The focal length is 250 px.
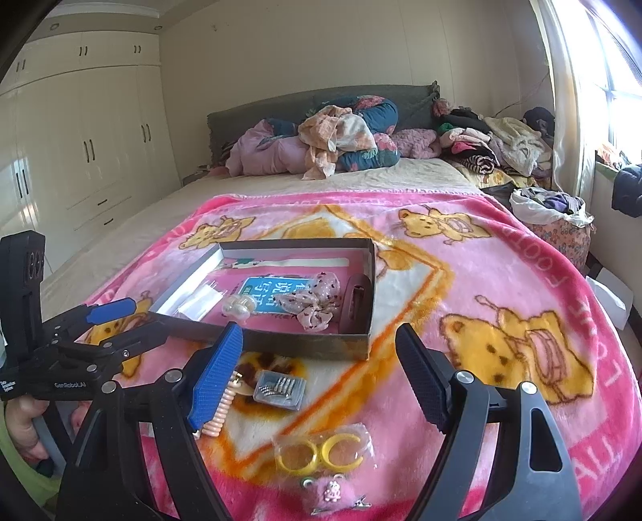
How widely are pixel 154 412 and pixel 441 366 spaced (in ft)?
0.334

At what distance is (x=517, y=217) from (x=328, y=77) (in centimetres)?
194.2

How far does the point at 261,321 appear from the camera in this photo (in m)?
0.309

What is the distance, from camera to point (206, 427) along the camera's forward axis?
0.178 metres

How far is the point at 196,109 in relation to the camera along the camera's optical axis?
213.2 centimetres

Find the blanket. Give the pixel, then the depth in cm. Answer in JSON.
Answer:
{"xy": [502, 281], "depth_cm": 31.1}

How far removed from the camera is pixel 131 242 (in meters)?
0.755

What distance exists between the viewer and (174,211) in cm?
103.7

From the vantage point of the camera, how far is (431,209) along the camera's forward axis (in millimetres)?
589

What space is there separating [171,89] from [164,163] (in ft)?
3.175

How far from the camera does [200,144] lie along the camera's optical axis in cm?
235.6

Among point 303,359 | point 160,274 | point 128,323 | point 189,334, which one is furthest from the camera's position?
point 160,274

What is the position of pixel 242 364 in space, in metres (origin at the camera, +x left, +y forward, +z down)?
(0.086, 0.251, 0.113)

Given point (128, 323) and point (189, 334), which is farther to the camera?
point (128, 323)

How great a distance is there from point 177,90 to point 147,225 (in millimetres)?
2348

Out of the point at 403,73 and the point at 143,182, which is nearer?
the point at 403,73

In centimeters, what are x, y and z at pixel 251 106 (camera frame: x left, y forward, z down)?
(63.5, 193.0, -148.5)

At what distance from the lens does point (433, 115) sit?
1.567m
